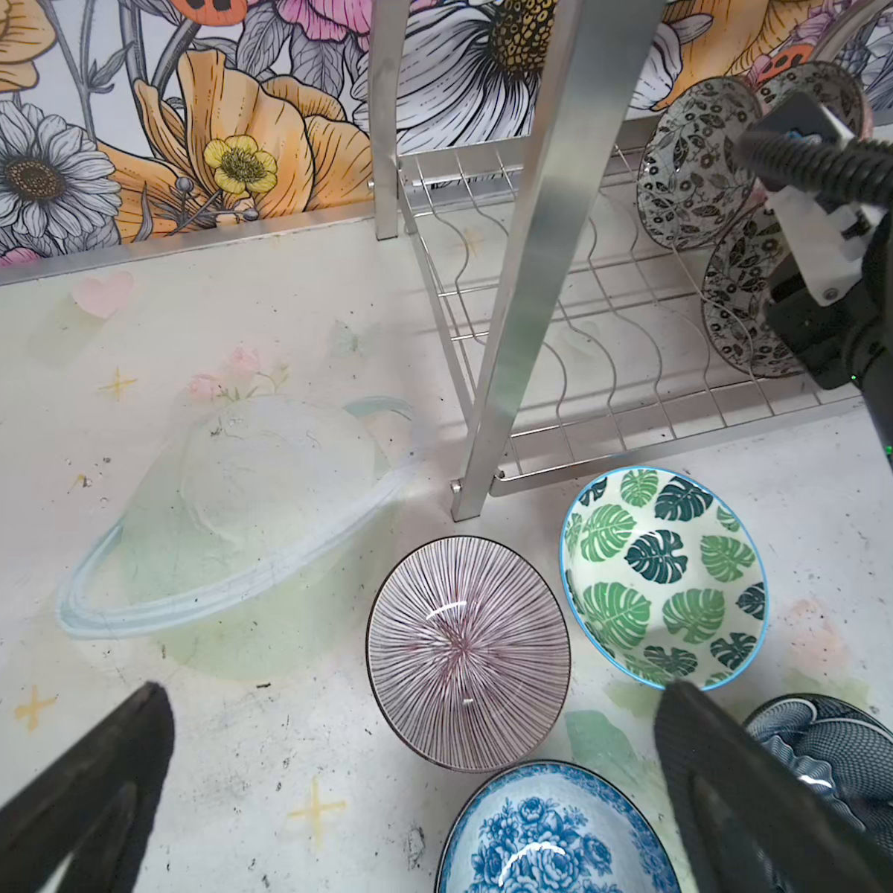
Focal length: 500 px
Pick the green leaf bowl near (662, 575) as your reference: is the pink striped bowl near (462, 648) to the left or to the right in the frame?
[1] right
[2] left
[2] left
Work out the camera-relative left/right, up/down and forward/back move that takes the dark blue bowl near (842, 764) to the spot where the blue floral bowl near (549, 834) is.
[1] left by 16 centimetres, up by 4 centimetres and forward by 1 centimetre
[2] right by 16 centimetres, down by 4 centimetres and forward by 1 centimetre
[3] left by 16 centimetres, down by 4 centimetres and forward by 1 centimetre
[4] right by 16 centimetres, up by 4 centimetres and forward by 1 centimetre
[3] left by 16 centimetres, down by 4 centimetres and forward by 1 centimetre
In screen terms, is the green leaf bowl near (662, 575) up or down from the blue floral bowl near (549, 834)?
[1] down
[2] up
[2] up
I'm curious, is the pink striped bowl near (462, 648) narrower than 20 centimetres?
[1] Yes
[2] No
[1] Yes
